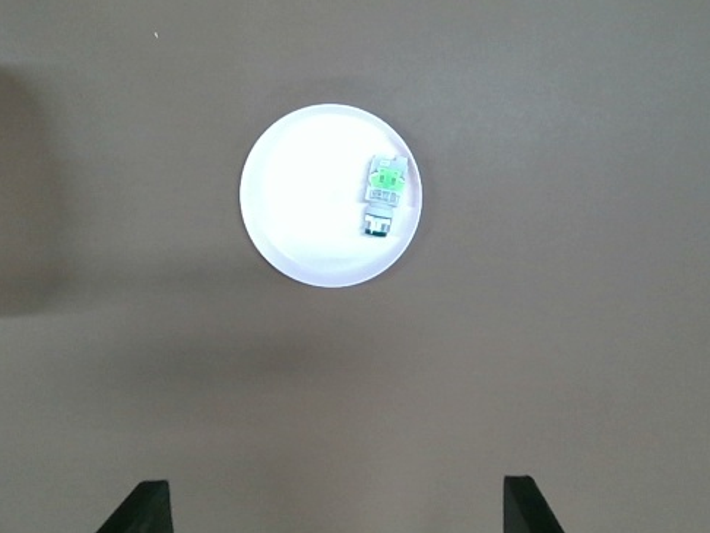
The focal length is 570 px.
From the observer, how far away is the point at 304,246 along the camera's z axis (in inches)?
23.54

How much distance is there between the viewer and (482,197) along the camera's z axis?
23.19 inches

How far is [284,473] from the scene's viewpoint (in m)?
0.643

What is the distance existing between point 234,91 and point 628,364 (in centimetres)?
51.4

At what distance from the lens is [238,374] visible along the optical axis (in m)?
0.626

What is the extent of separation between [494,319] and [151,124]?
1.353 feet

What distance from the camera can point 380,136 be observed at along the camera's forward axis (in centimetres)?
57.3

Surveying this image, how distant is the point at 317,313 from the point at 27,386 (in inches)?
13.20

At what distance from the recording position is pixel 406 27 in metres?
0.564

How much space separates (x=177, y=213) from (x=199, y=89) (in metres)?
0.128

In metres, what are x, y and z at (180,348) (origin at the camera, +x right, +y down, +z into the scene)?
(-0.191, 0.090, 0.622)

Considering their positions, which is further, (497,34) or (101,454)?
(101,454)

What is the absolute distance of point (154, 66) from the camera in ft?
1.888

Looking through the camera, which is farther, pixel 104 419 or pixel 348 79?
pixel 104 419

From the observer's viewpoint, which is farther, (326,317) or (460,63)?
(326,317)

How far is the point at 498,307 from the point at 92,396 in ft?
1.509

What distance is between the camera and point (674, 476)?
63.5 cm

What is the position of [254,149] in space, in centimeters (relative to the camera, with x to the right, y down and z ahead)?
(-9.9, -11.6, 56.9)

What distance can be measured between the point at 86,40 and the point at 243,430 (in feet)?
1.434

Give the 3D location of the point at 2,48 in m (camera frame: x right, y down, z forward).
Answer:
(-0.350, -0.216, 0.576)

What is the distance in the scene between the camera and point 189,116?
583 millimetres
